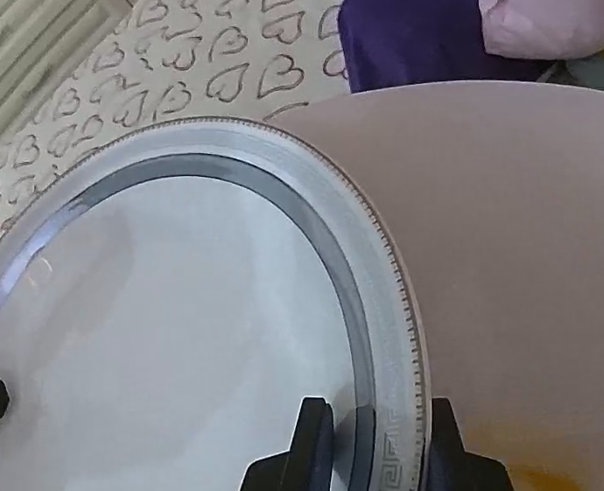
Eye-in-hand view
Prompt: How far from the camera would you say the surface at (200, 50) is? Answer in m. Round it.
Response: roughly 0.98 m

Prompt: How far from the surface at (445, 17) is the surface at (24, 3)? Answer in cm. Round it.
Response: roughly 134 cm

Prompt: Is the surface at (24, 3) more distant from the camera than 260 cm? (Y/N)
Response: N

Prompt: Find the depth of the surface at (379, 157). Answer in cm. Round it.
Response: roughly 22 cm

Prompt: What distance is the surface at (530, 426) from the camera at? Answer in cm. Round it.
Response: roughly 15 cm

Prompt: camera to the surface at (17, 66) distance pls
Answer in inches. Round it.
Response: roughly 54 in

